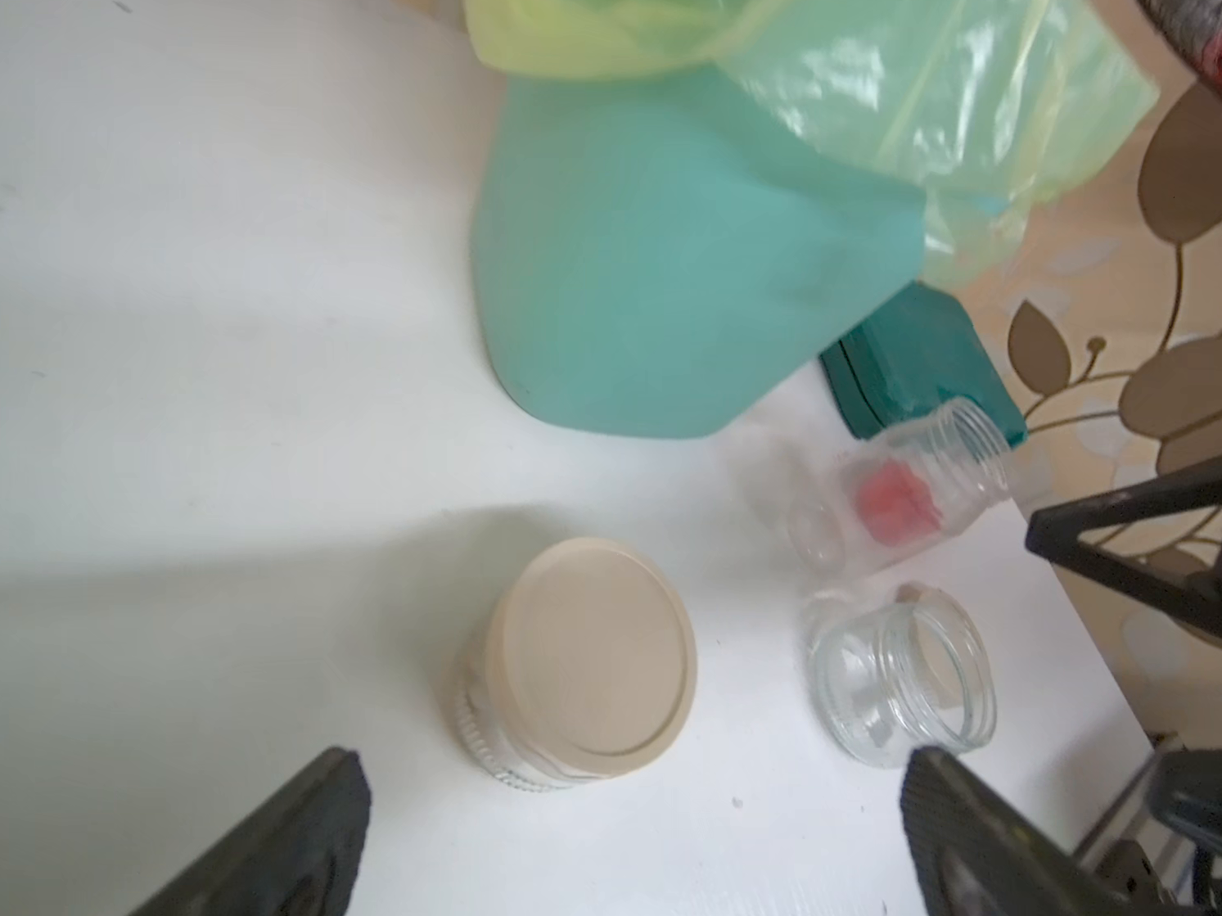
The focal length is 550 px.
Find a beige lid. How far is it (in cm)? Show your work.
Pixel: (591, 652)
Opposite edges: (494, 615), (692, 696)
Apparent span = √((692 - 494)² + (696 - 615)²) = 214 px
Physical span ≈ 7.8 cm
Depth = focal length × physical span / apparent span = 550 × 7.8 / 214 = 20.0 cm
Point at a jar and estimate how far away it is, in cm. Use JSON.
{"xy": [902, 675], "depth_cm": 30.5}
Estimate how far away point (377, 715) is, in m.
0.22
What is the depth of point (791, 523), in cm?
39.4
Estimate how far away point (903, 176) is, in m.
0.16
